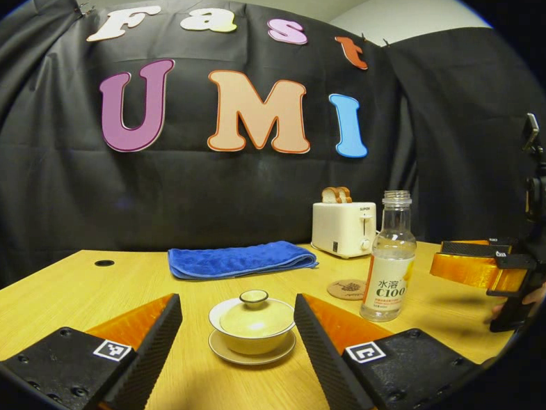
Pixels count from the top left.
Input: What distance separates the spot at pixel (237,337) from the camera? Answer in a sentence.
Output: It's roughly 15.3 cm from the lens.
Input: What is the depth value of the spot at pixel (73,267)? Tell me briefly.
Output: About 33.6 cm.
Input: Quick one: depth of the spot at pixel (324,310)? Tell me briefly.
Output: Approximately 12.6 cm.
Input: Where along the depth axis is the spot at pixel (209,240), counting from the camera? Tell me briefly.
Output: Maybe 64.3 cm.
Input: For this image, determine the depth of the spot at pixel (265,115). Answer in a sentence.
Output: I'd say 65.7 cm.
Input: Camera distance of the spot at pixel (180,163)? Tell me briefly.
Output: Around 58.7 cm.
